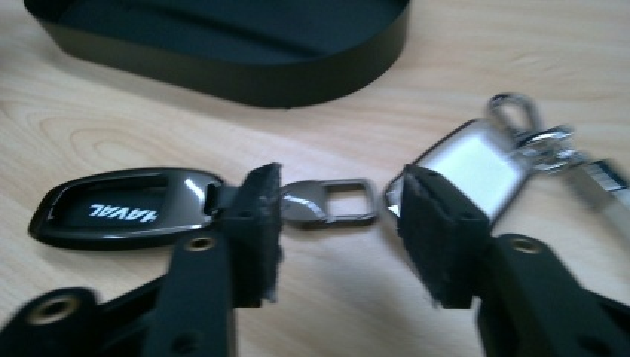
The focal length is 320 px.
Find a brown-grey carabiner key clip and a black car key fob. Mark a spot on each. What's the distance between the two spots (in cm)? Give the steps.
Brown-grey carabiner key clip: at (306, 214), depth: about 13.6 cm
Black car key fob: at (121, 210), depth: about 14.1 cm
Gap across the image: about 8.2 cm
Depth gap = 14.1 - 13.6 = 0.5 cm
Total distance = sqrt(gap across the image^2 + depth gap^2) = sqrt(8.2^2 + 0.5^2) = 8.2 cm
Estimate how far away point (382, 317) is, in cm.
11.8
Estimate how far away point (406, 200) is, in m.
0.093
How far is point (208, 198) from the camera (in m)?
0.142
